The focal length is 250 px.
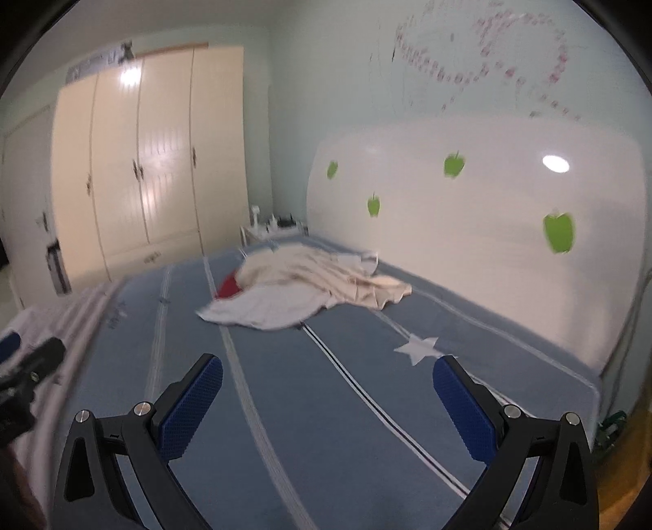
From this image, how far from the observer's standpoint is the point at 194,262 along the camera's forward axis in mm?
968

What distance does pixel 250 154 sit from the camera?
1.858 m

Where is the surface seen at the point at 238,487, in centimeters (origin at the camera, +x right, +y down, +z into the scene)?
(-10.9, 25.8, 22.2)

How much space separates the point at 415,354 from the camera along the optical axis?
0.443 m

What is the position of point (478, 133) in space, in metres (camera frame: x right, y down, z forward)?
(0.407, -0.393, 0.493)

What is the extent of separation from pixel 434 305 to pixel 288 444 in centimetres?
47.5

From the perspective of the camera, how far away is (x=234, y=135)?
1.356 meters

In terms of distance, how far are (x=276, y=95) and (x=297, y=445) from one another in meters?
2.145

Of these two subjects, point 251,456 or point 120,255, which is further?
point 120,255

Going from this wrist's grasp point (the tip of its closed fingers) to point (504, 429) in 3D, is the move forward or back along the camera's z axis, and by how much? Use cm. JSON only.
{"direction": "back", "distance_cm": 7.3}

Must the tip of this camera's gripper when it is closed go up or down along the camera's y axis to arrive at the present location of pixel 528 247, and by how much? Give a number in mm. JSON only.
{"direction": "up", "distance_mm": 115}

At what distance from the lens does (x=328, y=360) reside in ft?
1.472

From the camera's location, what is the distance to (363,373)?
41.2 centimetres

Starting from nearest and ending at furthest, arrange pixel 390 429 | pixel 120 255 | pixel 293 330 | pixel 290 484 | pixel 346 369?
pixel 290 484 → pixel 390 429 → pixel 346 369 → pixel 293 330 → pixel 120 255

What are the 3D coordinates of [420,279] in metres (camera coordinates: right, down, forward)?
(0.294, -0.007, 0.742)

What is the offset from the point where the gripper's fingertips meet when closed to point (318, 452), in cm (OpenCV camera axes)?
(-1.0, 18.9, 14.8)

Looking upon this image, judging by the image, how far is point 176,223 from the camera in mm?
1365

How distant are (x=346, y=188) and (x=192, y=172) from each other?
100.7 cm

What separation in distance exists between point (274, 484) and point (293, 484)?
0.024 metres

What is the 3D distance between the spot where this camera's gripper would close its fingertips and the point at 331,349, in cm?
36.0

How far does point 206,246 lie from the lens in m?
1.517

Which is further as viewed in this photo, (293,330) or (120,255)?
(120,255)

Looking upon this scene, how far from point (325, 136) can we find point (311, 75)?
1.654ft

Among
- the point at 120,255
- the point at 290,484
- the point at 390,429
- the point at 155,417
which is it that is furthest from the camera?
the point at 120,255

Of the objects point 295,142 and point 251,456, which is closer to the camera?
point 251,456

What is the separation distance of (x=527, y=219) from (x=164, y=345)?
0.887 m

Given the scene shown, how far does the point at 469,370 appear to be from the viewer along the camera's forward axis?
0.381 m
